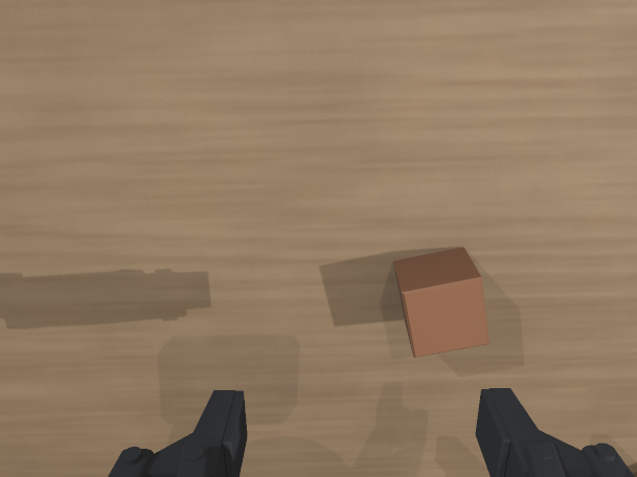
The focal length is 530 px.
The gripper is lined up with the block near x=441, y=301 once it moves 4 cm to the right and 0 cm up.
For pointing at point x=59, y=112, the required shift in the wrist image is up.
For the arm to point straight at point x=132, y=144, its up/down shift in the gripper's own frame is 6 cm up.
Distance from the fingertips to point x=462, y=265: 9 cm.
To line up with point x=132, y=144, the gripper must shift left.
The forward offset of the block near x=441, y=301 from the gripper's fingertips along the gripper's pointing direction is 6 cm.
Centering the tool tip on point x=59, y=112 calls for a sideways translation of 12 cm to the left.
